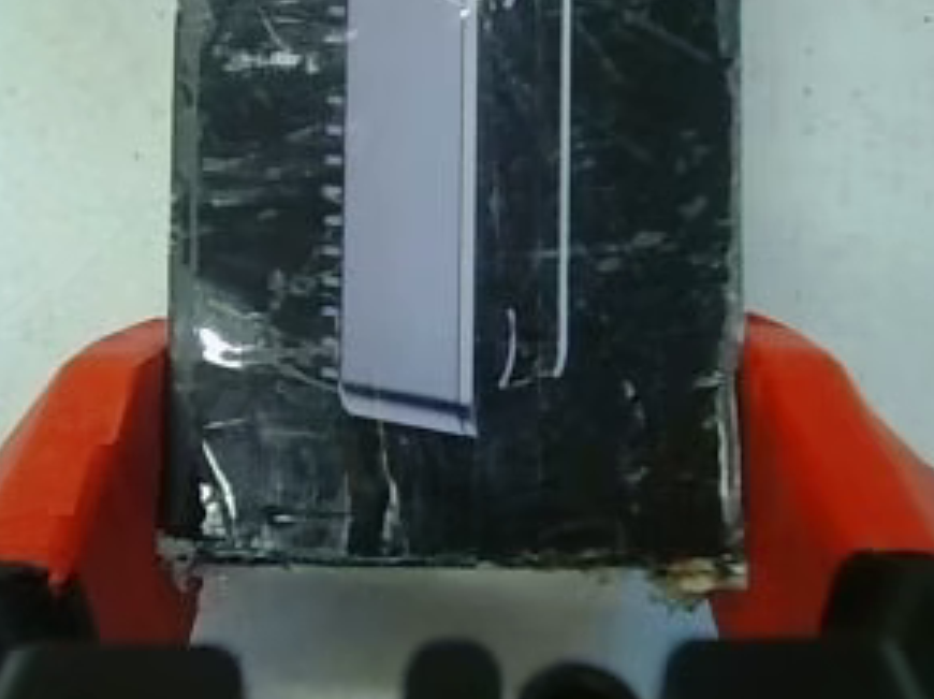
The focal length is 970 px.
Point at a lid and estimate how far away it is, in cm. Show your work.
Pixel: (449, 37)
Edges: (177, 93), (735, 100)
Apparent size = √((735 − 177)² + (100 − 93)²) = 558 px
True size ≈ 6.0 cm
Distance = focal length × true size / apparent size = 970 × 6.0 / 558 = 10.4 cm
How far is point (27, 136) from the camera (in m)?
0.145
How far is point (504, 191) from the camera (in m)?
0.104
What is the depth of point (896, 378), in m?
0.150
